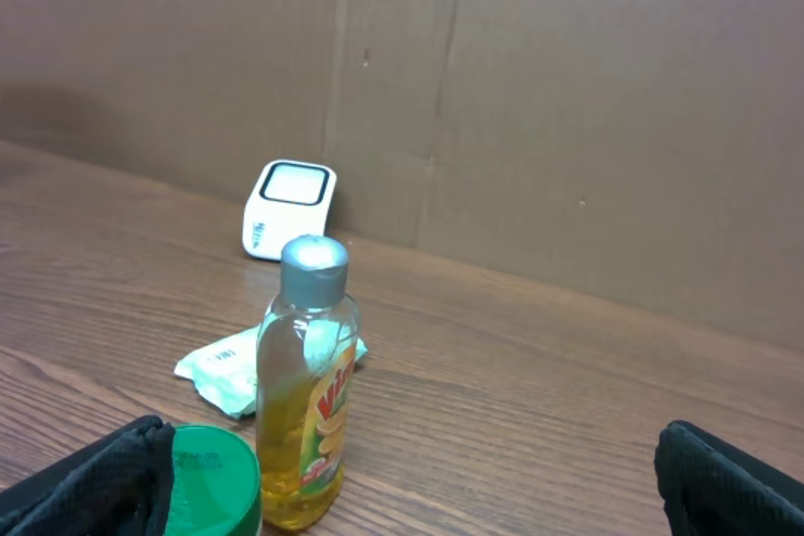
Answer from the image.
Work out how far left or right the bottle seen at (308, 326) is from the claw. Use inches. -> left by 2.2
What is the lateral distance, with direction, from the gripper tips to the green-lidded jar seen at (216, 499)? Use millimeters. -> left by 83
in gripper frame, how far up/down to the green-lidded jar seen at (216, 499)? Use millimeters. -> down by 91
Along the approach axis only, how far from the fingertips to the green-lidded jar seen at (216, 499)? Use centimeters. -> 6.1
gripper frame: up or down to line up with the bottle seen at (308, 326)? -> down
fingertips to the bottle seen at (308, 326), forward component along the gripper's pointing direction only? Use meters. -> 0.120
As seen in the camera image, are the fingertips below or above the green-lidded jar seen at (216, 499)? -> above
